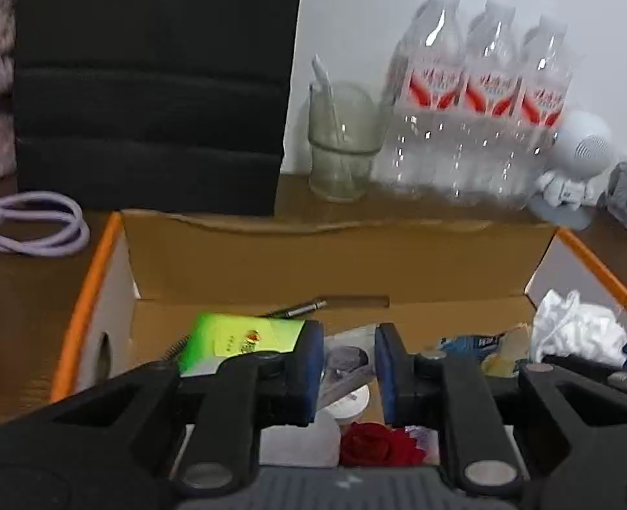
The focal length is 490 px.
**Question:** What's the depth of the surface at (537,31) in this frame? Round it.
**Answer:** Somewhere near 18 inches.

**Question:** Camera-wise, the surface at (568,356) or the surface at (159,17), which is closer?
**Answer:** It's the surface at (568,356).

**Question:** I'd like the distance from the camera to the surface at (529,286). Round it.
**Answer:** I'd estimate 15 inches.

**Question:** Distance of the surface at (450,240) from the lens? Round it.
**Answer:** About 14 inches.

**Question:** Report the point-to-point distance between the surface at (529,286) and the surface at (450,240). Round it.
**Answer:** 4 inches

**Question:** For this photo, is the surface at (400,392) or the surface at (234,351) closer to the camera?
**Answer:** The surface at (400,392) is closest.

